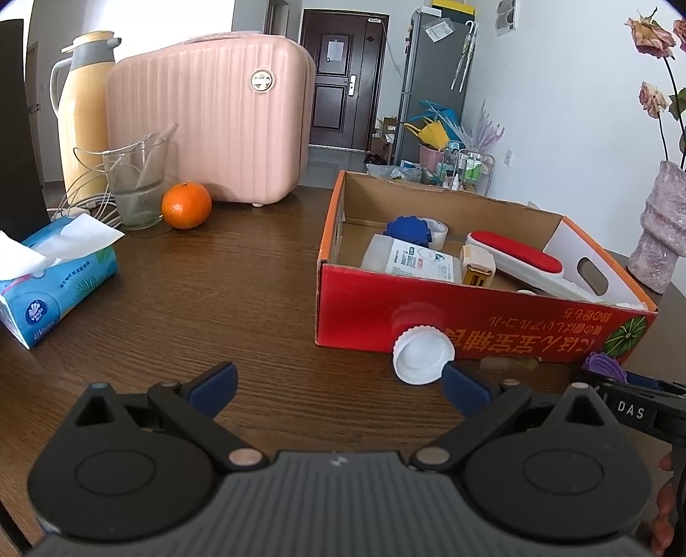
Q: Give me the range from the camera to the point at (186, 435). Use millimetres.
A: 66 mm
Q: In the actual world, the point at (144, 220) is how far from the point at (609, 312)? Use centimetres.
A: 51.8 cm
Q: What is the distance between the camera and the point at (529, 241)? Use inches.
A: 16.2 in
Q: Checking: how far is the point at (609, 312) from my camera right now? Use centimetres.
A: 19.6 cm
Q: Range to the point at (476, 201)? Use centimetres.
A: 38.7 cm
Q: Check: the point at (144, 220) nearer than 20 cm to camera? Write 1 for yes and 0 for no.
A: 0
